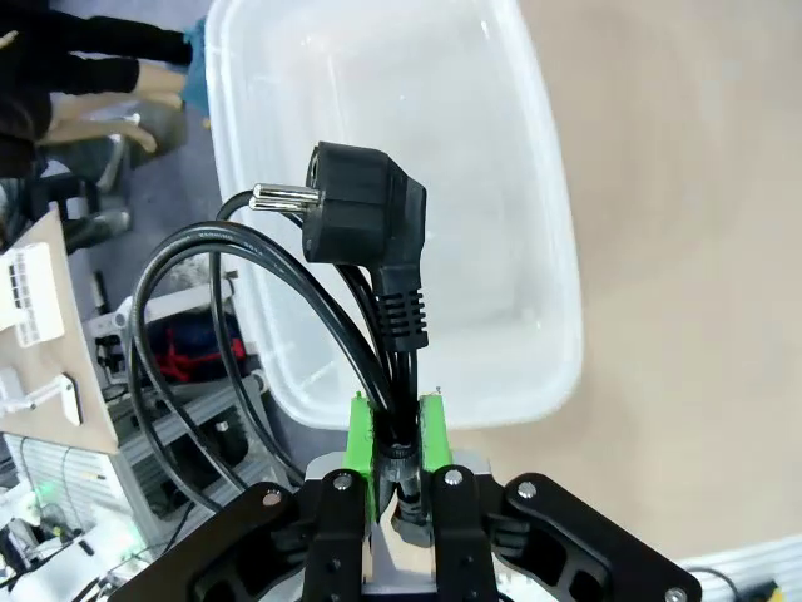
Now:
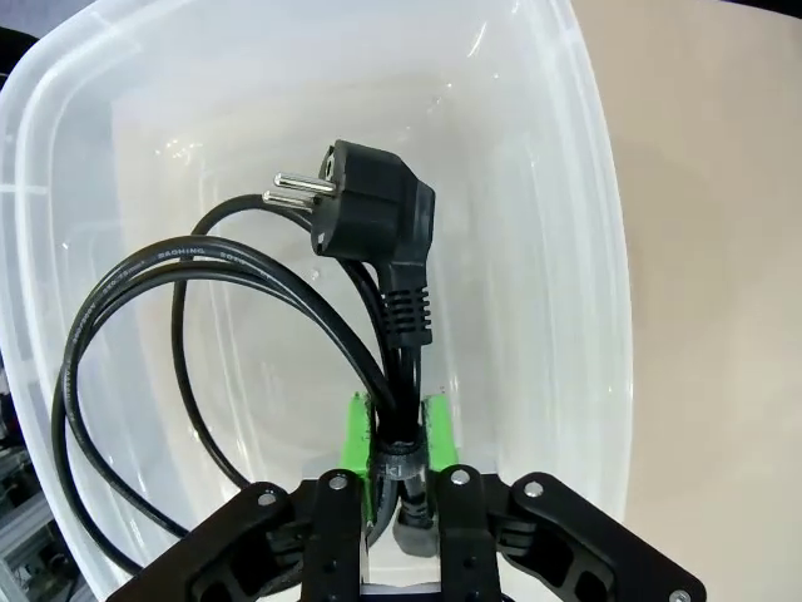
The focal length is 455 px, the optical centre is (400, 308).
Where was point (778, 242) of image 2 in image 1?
[730, 63]
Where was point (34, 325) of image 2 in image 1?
[234, 115]
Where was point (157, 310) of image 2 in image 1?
[303, 137]
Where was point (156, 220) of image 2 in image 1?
[302, 84]
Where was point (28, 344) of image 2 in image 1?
[230, 123]
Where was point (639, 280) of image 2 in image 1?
[616, 90]
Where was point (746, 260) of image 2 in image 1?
[702, 75]
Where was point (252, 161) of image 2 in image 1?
[361, 44]
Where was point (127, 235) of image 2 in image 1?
[284, 90]
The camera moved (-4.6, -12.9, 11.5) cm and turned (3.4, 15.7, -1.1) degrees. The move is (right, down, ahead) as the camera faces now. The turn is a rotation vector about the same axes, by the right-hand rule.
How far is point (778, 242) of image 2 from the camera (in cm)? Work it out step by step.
In image 1: (730, 63)
Lens distortion: too large to triangulate
Depth ≈ 20.4 cm
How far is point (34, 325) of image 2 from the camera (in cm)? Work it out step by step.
In image 1: (234, 115)
Lens distortion: too large to triangulate
Depth ≈ 13.7 cm
